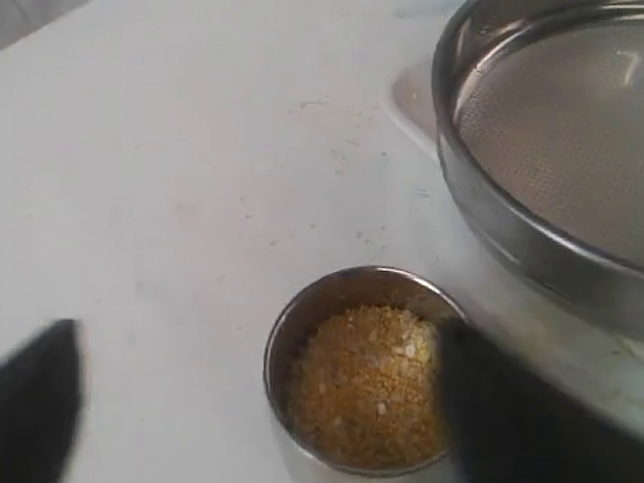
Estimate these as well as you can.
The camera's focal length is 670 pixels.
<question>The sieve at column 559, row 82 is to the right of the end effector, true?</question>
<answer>Yes</answer>
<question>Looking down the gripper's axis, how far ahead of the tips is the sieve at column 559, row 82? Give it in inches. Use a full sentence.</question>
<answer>The sieve at column 559, row 82 lies ahead of the gripper tips, along the gripper axis, by 9.6 in.</answer>
